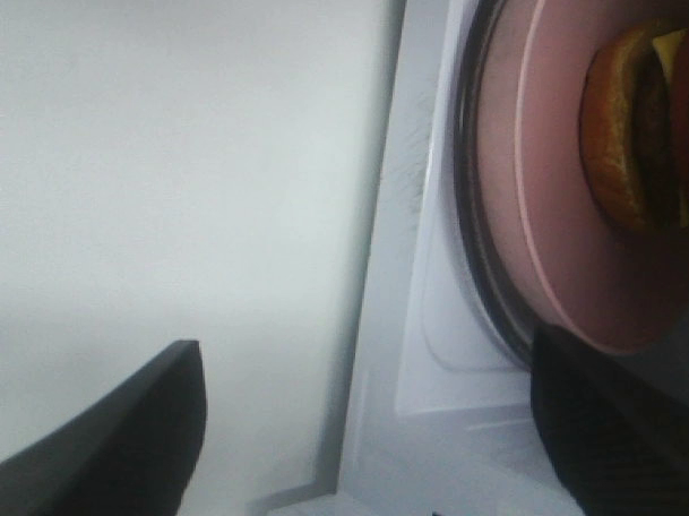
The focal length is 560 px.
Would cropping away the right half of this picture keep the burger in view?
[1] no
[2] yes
1
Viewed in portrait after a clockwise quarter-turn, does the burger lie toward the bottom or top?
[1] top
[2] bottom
2
